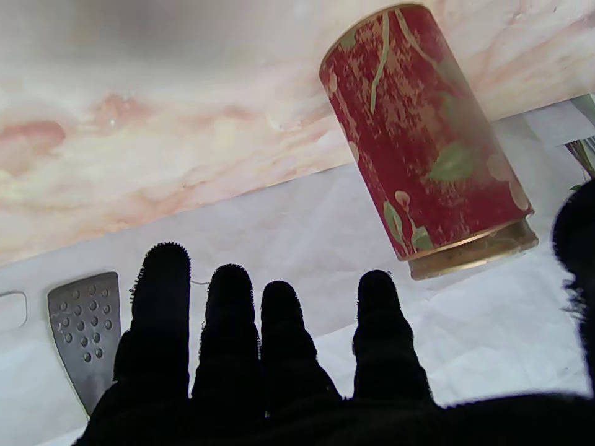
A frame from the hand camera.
[request] Give the depth of the point at [383, 181] relative to the camera. Use cm.
[reply] 24.7 centimetres
[request] Give the depth of the point at [15, 233] relative to the camera. Use cm.
[reply] 32.8 centimetres
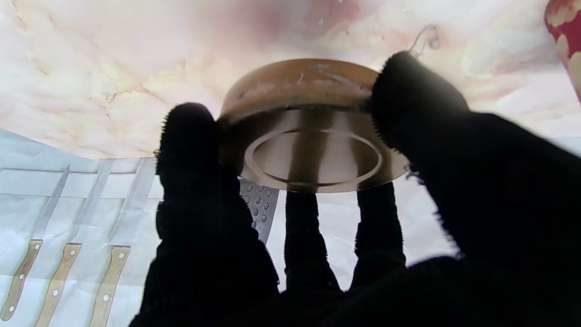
[request] Give the depth of the point at [179, 81] relative to the camera. Use cm.
[reply] 26.0 centimetres
[request] Give the depth of the point at [214, 24] relative to the camera. Use cm.
[reply] 19.3 centimetres
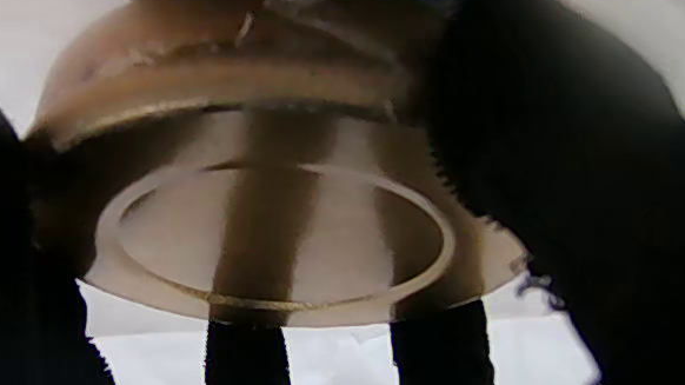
[request] Give the depth of the point at [79, 201] relative to the camera. Use cm.
[reply] 9.5 centimetres
[request] Give the depth of the point at [102, 251] relative to the camera. Use cm.
[reply] 10.9 centimetres
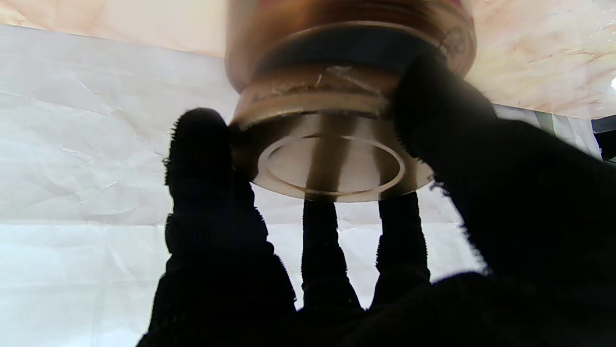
[request] Give the depth of the point at [321, 136] relative to the camera. Use cm.
[reply] 8.9 centimetres
[request] Give the depth of the point at [583, 141] relative to the camera. Use cm.
[reply] 63.9 centimetres
